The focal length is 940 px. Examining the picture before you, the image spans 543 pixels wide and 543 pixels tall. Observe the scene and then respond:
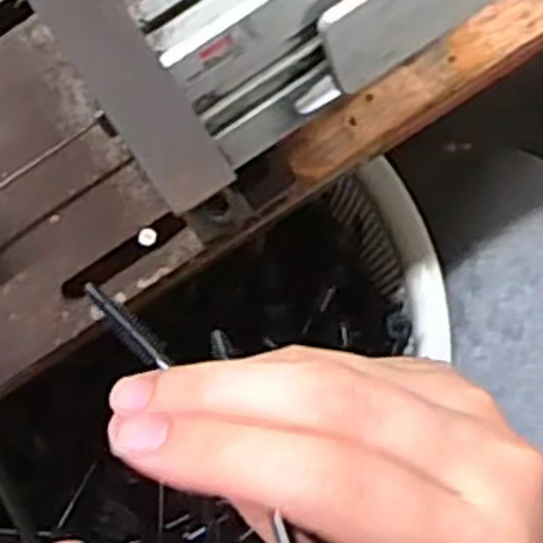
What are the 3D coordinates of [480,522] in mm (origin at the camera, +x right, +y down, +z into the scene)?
(43, 52, 193)

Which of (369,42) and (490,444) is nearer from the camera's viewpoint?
(490,444)

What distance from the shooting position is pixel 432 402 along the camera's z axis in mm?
205

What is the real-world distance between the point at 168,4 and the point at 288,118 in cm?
5.1

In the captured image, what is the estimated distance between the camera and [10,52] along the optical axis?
0.984 ft

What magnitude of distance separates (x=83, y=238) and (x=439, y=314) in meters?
0.250

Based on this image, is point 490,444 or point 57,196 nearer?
point 490,444

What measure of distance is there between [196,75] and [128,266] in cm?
9.0

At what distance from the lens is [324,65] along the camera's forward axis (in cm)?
27.3

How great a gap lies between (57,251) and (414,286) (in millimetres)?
248

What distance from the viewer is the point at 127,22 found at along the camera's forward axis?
23.8 centimetres

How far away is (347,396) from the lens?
19.1cm

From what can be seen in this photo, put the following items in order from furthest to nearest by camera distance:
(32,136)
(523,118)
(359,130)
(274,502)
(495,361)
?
(523,118)
(495,361)
(359,130)
(32,136)
(274,502)

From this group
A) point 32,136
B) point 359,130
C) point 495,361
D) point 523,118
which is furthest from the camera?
point 523,118

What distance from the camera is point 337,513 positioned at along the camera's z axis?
0.180m

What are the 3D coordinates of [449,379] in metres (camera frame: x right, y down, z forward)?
(0.042, 0.026, 0.224)

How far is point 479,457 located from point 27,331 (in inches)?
6.84

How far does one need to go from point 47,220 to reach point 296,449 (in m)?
0.158

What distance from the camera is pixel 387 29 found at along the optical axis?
10.57 inches

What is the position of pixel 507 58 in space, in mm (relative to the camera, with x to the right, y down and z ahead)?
(84, -76, 339)

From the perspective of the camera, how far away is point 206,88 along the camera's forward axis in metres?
0.257

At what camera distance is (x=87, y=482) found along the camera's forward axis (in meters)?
0.477

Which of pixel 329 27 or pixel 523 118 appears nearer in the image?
pixel 329 27
